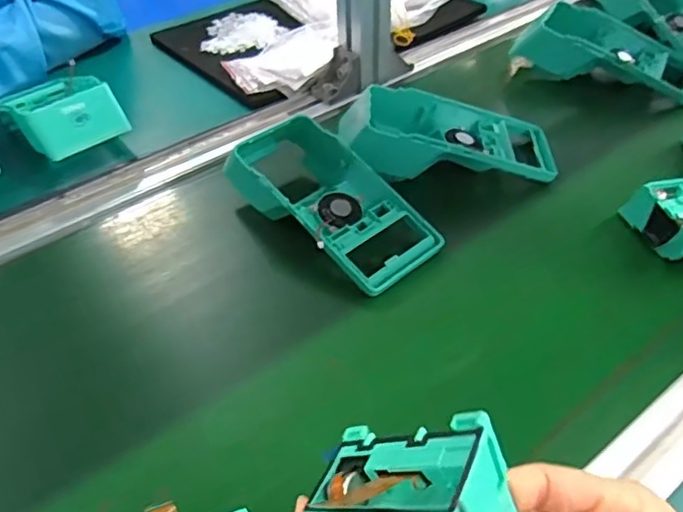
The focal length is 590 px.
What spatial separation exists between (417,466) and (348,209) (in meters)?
0.280

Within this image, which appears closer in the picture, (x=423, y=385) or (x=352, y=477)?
(x=352, y=477)

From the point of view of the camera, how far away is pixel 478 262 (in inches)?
18.01

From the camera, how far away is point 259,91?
62.0cm

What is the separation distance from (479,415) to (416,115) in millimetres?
401

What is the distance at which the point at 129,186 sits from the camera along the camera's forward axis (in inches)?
21.24

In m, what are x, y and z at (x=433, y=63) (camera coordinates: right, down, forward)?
(0.106, -0.220, 0.703)

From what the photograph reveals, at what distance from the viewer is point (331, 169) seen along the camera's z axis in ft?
1.686

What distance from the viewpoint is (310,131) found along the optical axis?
514 millimetres

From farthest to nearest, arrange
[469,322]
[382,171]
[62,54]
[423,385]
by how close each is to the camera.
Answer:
[62,54] → [382,171] → [469,322] → [423,385]

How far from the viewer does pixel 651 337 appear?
393 mm

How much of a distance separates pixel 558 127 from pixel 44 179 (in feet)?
1.660

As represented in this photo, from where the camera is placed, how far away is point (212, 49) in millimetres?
713

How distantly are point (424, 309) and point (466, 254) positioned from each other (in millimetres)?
75

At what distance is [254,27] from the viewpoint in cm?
74.8

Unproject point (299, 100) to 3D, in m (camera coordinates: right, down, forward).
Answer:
(-0.044, -0.163, 0.637)

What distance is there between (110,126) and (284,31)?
0.281 m

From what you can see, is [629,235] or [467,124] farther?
[467,124]

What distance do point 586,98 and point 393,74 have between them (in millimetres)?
208

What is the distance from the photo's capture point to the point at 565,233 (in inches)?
19.00

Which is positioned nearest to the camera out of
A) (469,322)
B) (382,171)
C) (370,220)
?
(469,322)

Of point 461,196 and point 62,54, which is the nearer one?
point 461,196

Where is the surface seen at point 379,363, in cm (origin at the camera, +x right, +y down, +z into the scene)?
(2.5, 7.2, 38.4)
